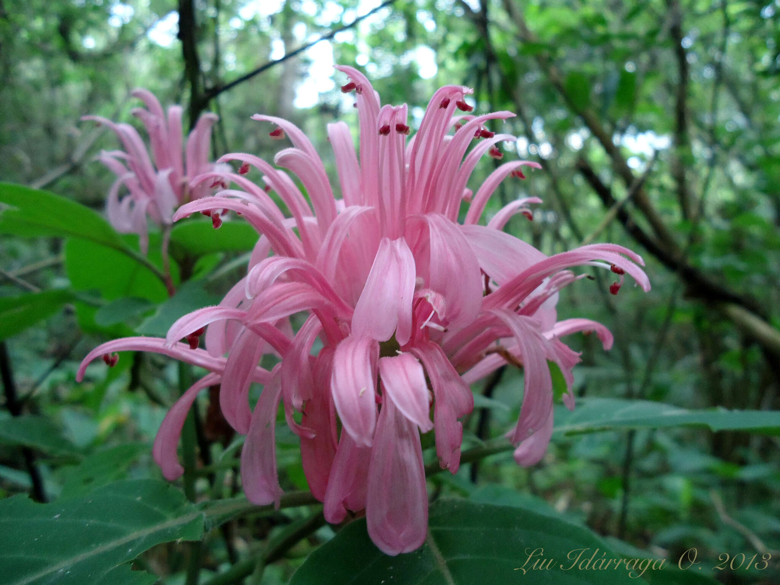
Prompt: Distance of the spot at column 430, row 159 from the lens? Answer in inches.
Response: Depth: 5.9 inches.

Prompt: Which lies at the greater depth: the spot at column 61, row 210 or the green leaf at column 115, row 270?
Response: Looks like the green leaf at column 115, row 270.

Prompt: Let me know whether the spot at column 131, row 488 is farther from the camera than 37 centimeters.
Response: no

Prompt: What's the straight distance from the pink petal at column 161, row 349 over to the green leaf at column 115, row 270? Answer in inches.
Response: I'd say 4.7 inches.

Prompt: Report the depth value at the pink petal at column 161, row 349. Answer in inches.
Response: Its depth is about 5.3 inches.

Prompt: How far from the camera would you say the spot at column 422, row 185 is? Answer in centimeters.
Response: 15.1 centimeters from the camera.

